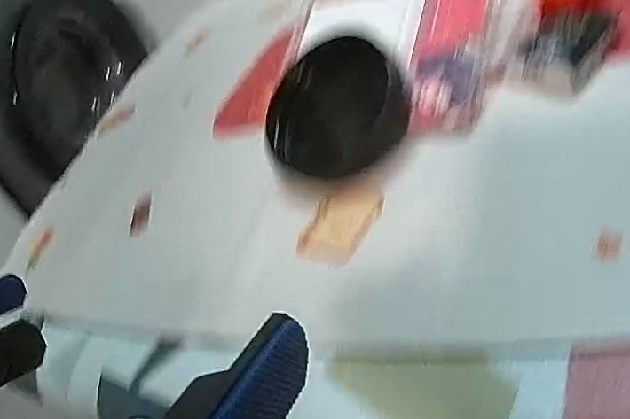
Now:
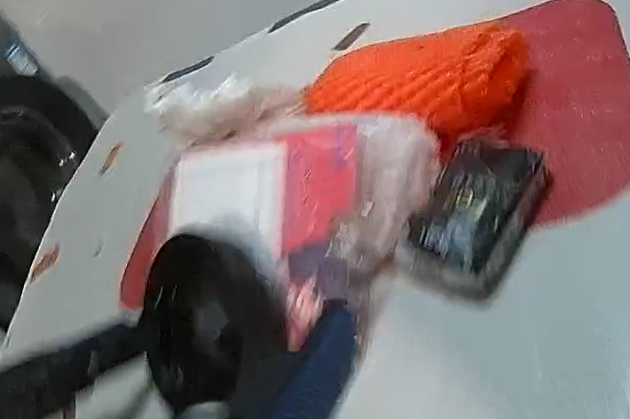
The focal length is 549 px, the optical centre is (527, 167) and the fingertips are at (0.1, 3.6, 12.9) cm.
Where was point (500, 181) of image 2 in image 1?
[589, 27]
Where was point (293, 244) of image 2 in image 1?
[424, 55]
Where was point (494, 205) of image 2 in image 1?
[585, 39]
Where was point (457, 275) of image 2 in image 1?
[557, 74]
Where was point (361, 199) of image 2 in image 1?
[488, 26]
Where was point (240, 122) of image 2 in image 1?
out of view
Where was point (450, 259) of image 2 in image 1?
[553, 65]
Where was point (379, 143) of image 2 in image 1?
out of view
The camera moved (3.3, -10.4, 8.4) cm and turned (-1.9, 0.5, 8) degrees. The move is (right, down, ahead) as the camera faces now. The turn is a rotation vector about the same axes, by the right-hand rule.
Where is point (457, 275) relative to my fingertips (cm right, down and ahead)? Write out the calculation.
In image 1: (557, 74)
Lens distortion: small
Without the rotation = (557, 74) rotated by (1.9, -0.5, -8) degrees = (538, 52)
Parallax in y = 52 − 275 = -223 px
Pixels from centre = 52 − 167 = -115 px
Depth = (focal length × move down − pixels from centre × move ahead) ÷ parallax = (549 × (-10.4) − (-115) × 8.4) ÷ (-223) = (-5709.6 − (-966)) ÷ (-223) = -4743.6 ÷ (-223) = 21.3 cm
Right of the camera = (x − centre x) × depth ÷ focal length = (457 − 527) × 21.3 ÷ 549 = -2.7 cm
Down from the camera = (y − centre y) × depth ÷ focal length = (275 − 167) × 21.3 ÷ 549 = 4.2 cm
From the fingertips = (right, down, depth) − fingertips = (-2.7, 4.2, 21.3) − (0.1, 3.6, 12.9) = (-2.8, 0.6, 8.4) cm
Would the fingertips close on that exact spot? no
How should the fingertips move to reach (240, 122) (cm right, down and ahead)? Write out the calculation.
In image 1: out of view, so can't triangulate
Depth ≈ 26.3 cm
Right of the camera ≈ -15.3 cm
Down from the camera ≈ -2.4 cm
From the fingertips = (right, down, depth) − fingertips = (-15.3, -2.4, 26.3) − (0.1, 3.6, 12.9) = (-15.4, -6.0, 13.4) cm
Would the fingertips close on that exact spot? no
